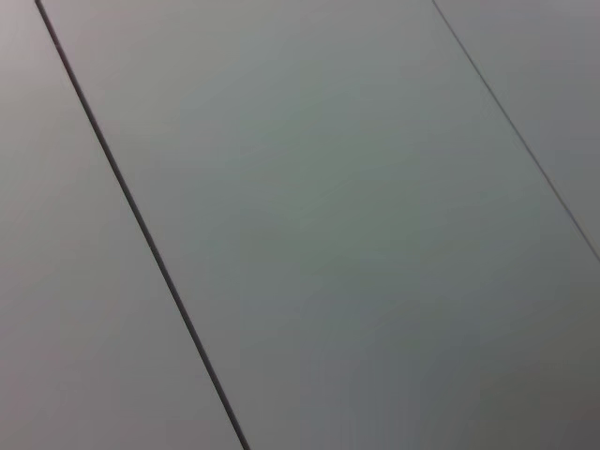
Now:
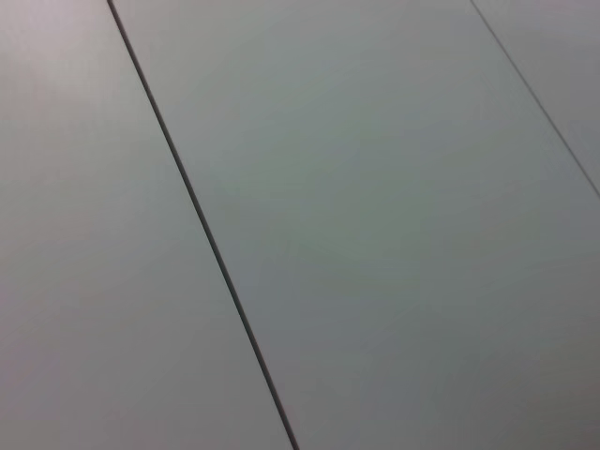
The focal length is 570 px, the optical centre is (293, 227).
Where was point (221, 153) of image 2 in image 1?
[139, 112]
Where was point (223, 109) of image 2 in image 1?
[140, 63]
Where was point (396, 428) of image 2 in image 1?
[331, 392]
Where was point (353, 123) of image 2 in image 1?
[283, 80]
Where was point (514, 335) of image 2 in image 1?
[447, 293]
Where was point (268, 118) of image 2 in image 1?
[191, 74]
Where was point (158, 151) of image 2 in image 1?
[67, 109]
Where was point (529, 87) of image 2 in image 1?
[460, 44]
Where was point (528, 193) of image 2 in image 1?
[459, 152]
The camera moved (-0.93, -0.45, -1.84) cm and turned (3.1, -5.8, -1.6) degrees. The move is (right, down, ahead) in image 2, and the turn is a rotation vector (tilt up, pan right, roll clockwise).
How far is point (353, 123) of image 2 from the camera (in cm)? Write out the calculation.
Same point in image 1: (283, 80)
Lens distortion: small
Corrected for the turn = (283, 80) rotated by (-3.1, 5.8, 1.6) degrees = (344, 113)
Parallax in y = 113 - 123 = -10 px
Pixels from centre = 113 - 227 = -114 px
Depth = (focal length · move down - pixels from centre · move ahead) / parallax = (570 · (-0.45) - (-114) · (-1.84)) / (-10) = (-256.5 - 209.76) / (-10) = -466.26 / (-10) = 46.6 cm
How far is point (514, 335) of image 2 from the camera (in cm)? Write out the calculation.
Same point in image 1: (447, 293)
Lens distortion: small
Corrected for the turn = (447, 293) rotated by (-3.1, 5.8, 1.6) degrees = (510, 333)
Parallax in x = 510 - 514 = -4 px, too small to triangulate
Depth by eye ≈ 43.6 cm
